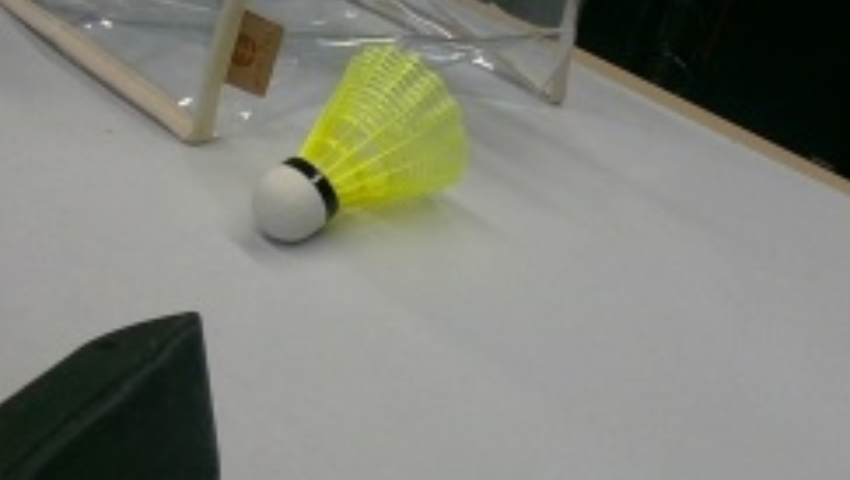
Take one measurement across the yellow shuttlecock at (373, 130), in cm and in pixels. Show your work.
Actual span ≈ 6.9 cm
Edges: (277, 165), (451, 102)
Apparent span = sqrt((451 - 277)^2 + (165 - 102)^2) = 185 px
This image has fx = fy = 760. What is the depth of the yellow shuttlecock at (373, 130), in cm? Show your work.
Distance from the camera = focal length * actual span / apparent span = 760 * 6.9 / 185 = 28.3 cm
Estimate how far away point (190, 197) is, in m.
0.286
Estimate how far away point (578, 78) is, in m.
0.516
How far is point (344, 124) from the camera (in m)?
0.283
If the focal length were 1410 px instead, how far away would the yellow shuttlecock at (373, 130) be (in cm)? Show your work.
Distance from the camera = focal length * actual span / apparent span = 1410 * 6.9 / 185 = 52.6 cm
